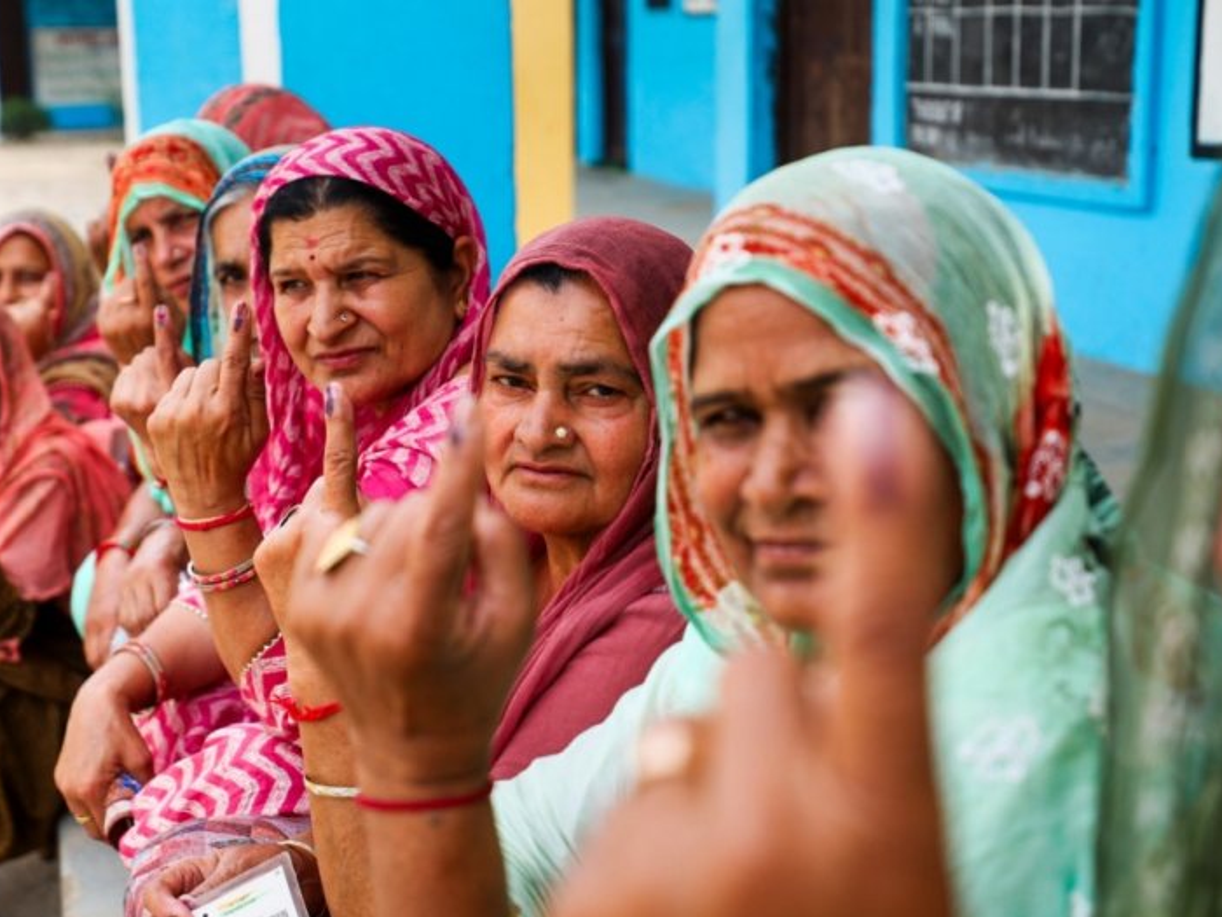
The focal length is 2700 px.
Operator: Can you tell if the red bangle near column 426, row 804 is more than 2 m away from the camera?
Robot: No
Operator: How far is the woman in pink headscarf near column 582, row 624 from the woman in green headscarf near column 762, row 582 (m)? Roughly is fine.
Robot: 0.4
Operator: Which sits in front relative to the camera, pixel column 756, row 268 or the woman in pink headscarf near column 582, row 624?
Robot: pixel column 756, row 268
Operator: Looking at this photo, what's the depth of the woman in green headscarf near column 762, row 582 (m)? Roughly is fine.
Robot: 1.4
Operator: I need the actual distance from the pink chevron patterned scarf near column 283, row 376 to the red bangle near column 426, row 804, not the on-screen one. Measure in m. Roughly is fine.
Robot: 1.0
